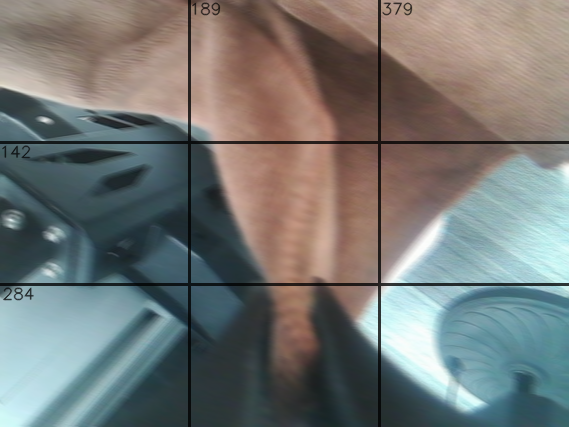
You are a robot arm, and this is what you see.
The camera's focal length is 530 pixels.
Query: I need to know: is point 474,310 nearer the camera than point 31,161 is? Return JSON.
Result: {"value": false}
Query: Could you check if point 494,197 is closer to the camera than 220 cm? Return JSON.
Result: {"value": true}
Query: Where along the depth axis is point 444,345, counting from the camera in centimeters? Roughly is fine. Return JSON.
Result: {"value_cm": 112}
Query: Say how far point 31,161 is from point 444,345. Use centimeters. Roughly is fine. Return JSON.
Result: {"value_cm": 102}
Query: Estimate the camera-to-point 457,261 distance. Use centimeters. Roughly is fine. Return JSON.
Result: {"value_cm": 108}
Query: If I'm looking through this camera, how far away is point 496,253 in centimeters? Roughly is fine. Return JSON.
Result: {"value_cm": 103}
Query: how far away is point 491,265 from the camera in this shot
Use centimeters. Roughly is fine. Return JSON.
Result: {"value_cm": 105}
